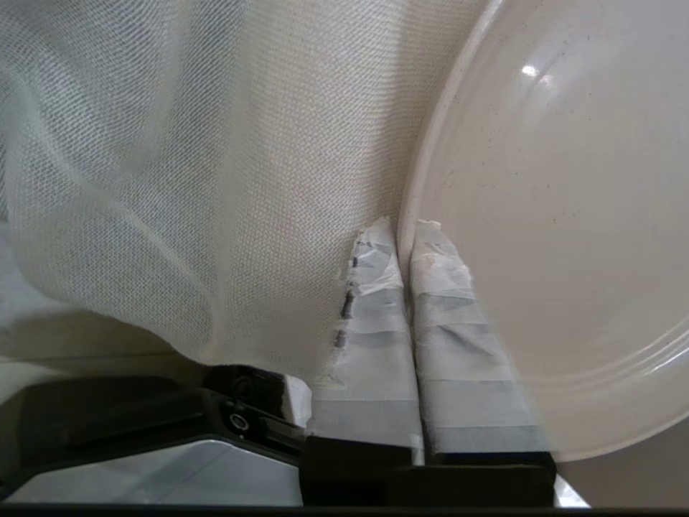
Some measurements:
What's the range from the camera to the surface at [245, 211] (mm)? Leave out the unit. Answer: 123
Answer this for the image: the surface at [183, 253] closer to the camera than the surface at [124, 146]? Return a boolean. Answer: False
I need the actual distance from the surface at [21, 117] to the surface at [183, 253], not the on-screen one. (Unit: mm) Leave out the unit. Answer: 51
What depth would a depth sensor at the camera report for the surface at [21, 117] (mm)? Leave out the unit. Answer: 106
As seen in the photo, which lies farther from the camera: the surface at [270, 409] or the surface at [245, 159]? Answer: surface at [270, 409]
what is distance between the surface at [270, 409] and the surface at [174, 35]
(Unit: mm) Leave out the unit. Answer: 560
